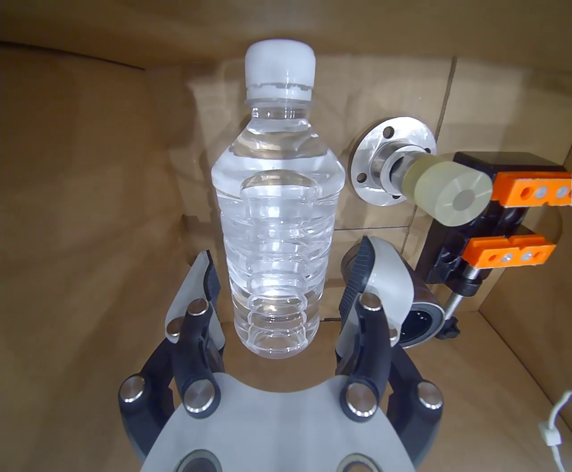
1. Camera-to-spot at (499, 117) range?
approximately 134 millimetres
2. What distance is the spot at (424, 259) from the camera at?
approximately 192 millimetres
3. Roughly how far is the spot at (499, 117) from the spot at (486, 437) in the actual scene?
approximately 224 millimetres
